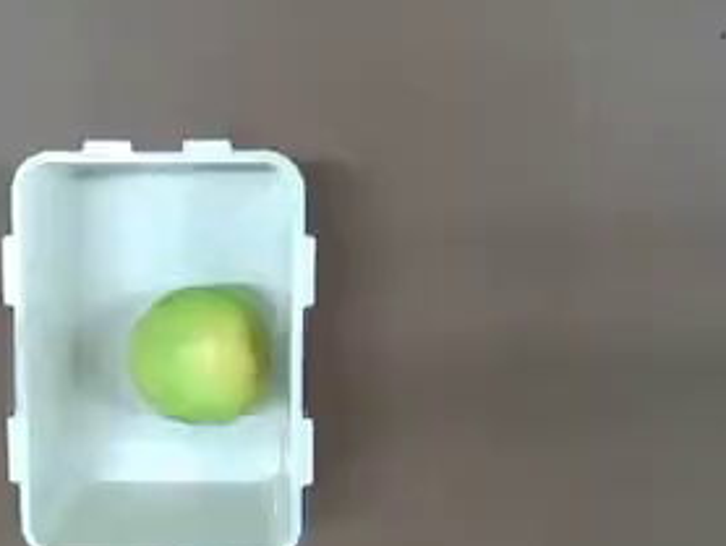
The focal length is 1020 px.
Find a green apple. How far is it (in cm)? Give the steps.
Pixel: (199, 351)
Opposite edges: (126, 355), (272, 355)
Size in the image = 272 - 126 = 146 px
Real size ≈ 8.4 cm
Distance = focal length * real size / size in the image = 1020 * 8.4 / 146 = 58.7 cm
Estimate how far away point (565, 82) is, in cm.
61.0
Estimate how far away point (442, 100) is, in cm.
61.4
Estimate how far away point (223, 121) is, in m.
0.619
